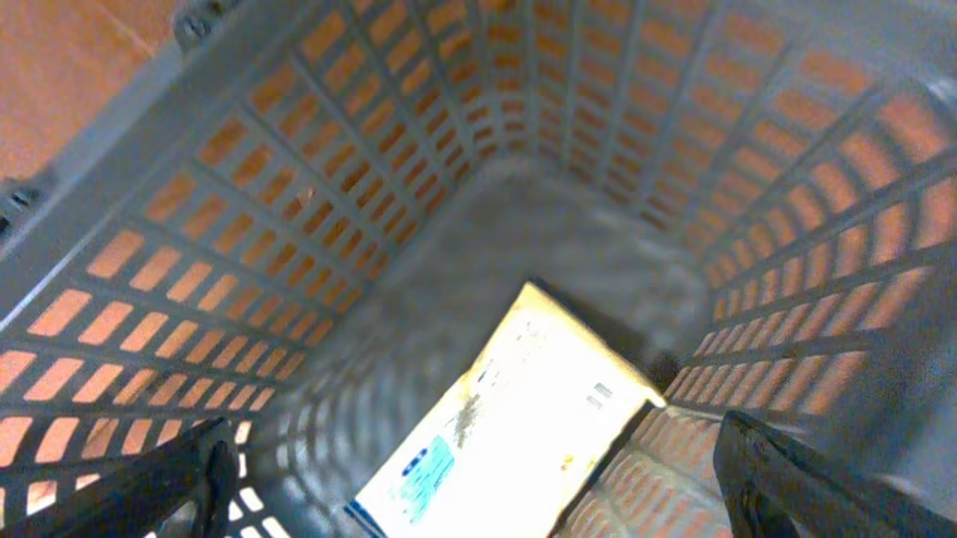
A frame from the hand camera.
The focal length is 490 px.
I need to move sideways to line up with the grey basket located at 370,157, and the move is 7.2 centimetres left.
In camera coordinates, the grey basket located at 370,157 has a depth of 31.9 centimetres.
